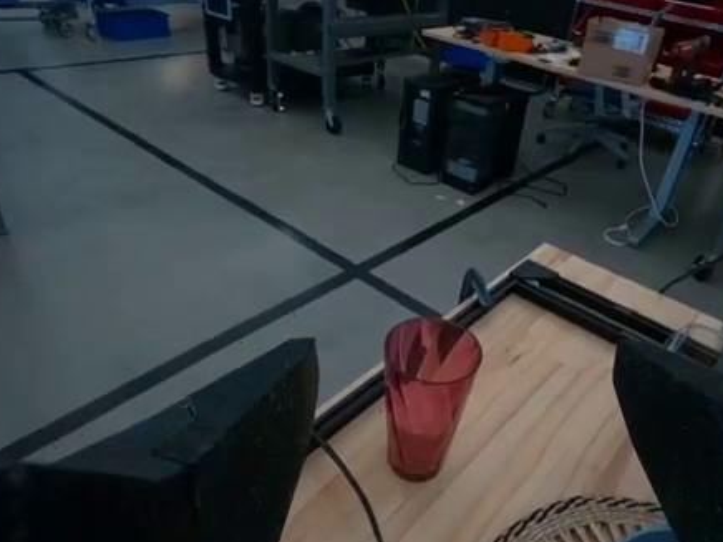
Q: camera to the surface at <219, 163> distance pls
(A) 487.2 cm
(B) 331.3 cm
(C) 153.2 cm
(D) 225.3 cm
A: B
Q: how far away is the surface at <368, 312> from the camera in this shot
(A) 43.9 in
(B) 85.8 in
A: B
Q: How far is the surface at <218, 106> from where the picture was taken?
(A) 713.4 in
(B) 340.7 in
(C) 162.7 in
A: C
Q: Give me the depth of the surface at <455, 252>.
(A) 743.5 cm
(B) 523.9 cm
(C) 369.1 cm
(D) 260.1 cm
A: D
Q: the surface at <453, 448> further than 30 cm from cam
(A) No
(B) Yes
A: B
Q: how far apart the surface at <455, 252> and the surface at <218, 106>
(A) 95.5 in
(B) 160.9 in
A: A
